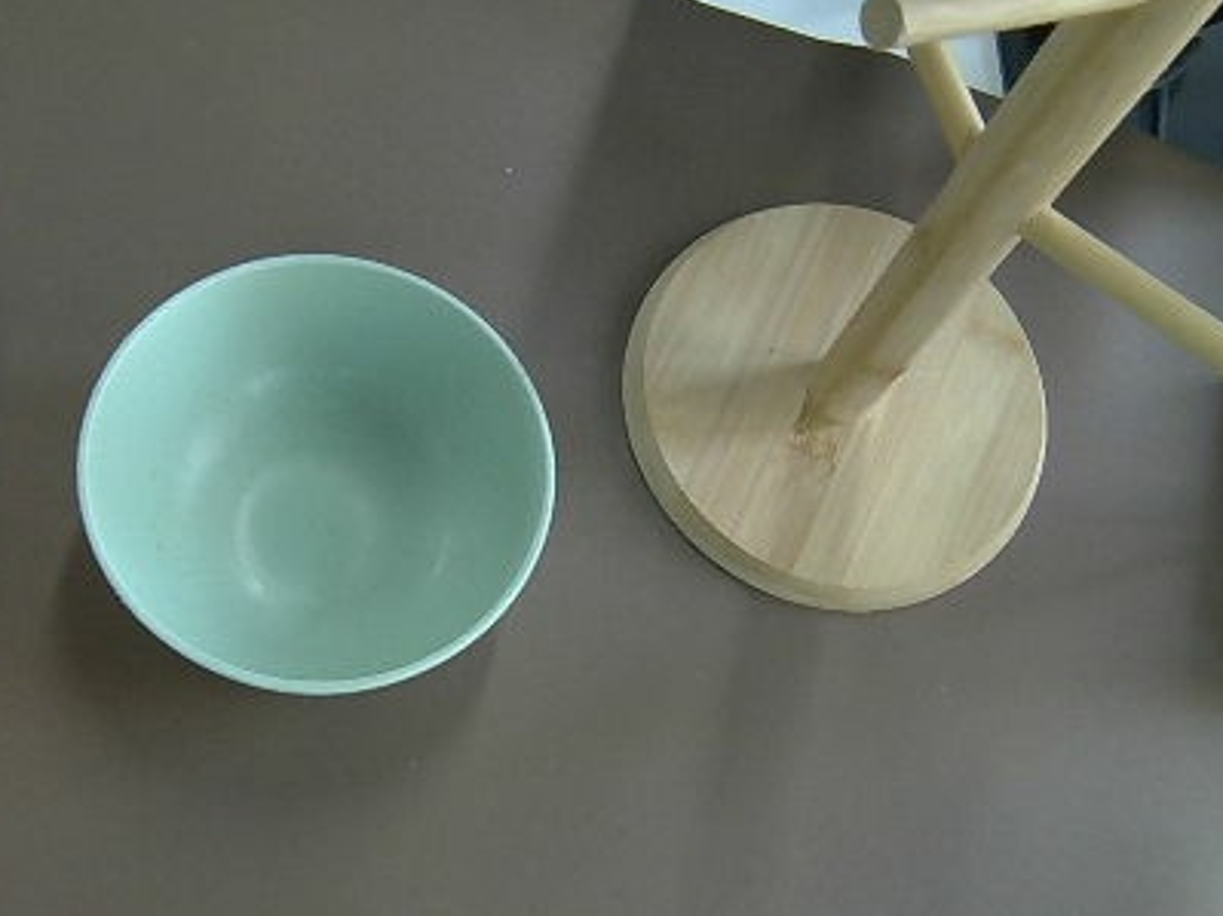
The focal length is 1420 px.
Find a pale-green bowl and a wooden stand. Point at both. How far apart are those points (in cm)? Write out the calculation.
Pale-green bowl: at (320, 454), depth ~ 45.3 cm
Wooden stand: at (832, 378), depth ~ 46.1 cm
Difference across the image ~ 16.7 cm
Depth difference = 46.1 - 45.3 = 0.8 cm
Total distance = sqrt(difference across the image**2 + depth difference**2) = sqrt(16.7**2 + 0.8**2) = 16.7 cm
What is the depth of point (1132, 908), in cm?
46.0
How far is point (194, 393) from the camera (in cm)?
42.9
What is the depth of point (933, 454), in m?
0.484
